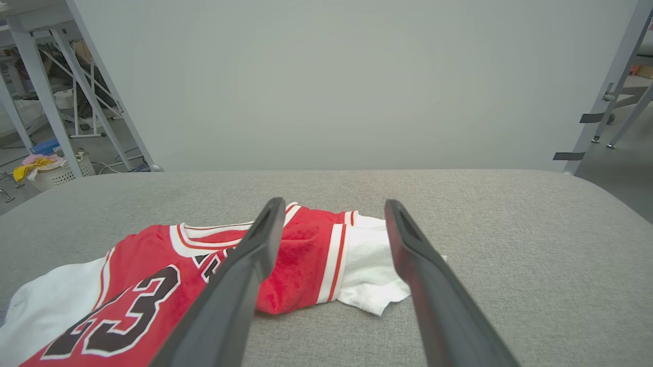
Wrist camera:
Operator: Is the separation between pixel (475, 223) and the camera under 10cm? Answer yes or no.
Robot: no
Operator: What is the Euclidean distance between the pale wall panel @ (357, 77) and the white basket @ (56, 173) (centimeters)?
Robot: approximately 152.2cm
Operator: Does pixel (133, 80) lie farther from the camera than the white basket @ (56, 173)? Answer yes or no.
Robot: no
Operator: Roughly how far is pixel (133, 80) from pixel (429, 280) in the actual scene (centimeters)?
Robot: approximately 86.4cm
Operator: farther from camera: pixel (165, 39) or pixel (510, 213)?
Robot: pixel (165, 39)
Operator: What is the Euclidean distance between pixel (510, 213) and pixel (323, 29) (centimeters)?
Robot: approximately 47.7cm
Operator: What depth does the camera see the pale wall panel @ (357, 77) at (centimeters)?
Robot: approximately 55.9cm
